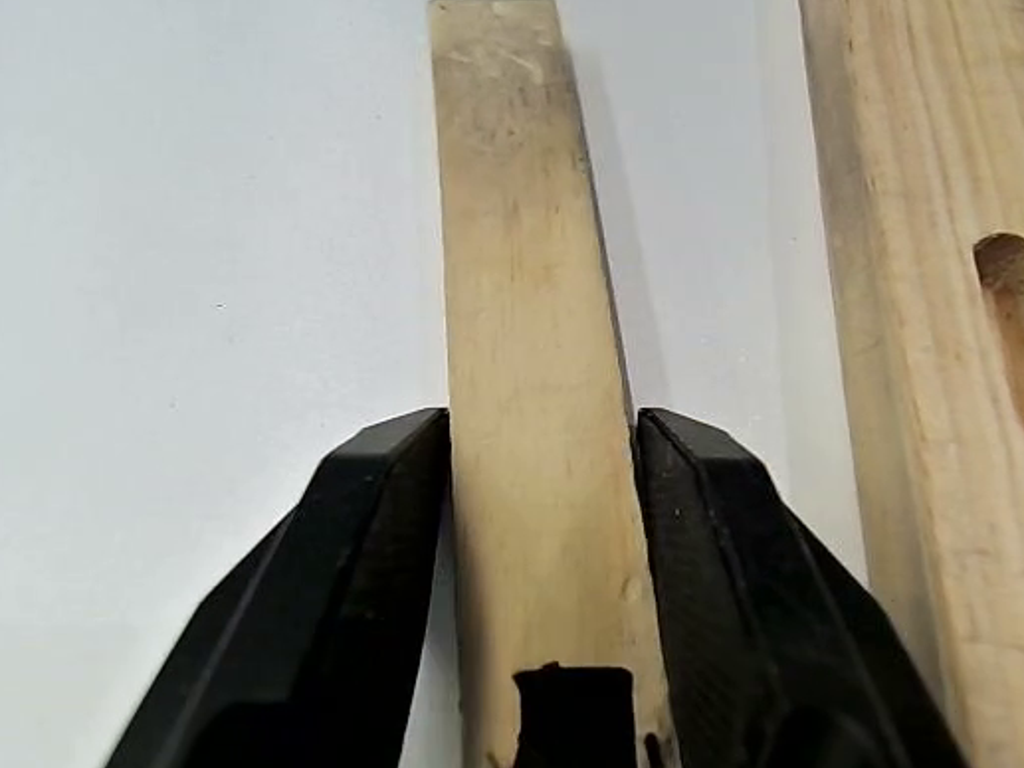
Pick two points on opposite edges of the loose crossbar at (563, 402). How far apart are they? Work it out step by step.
Physical span ≈ 2.7 cm
Opposite edges: (451, 408), (629, 399)
Apparent span = √((629 − 451)² + (408 − 399)²) = 178 px
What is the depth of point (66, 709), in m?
0.085
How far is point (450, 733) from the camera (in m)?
0.088
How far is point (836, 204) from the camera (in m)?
0.112
